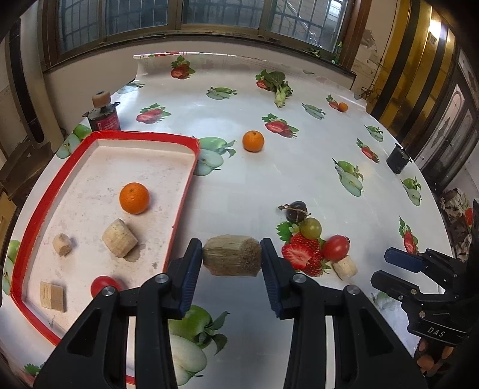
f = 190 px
Q1. To keep a tool well away from the smaller orange at [253, 139], on which side of the red tomato at [336, 246] should it wait, left or right in the image?
A1. right

Q2. Asked which side of the red tomato at [336, 246] the smaller orange at [253, 139] is on, which answer would be a lie, right or left?
A2. right

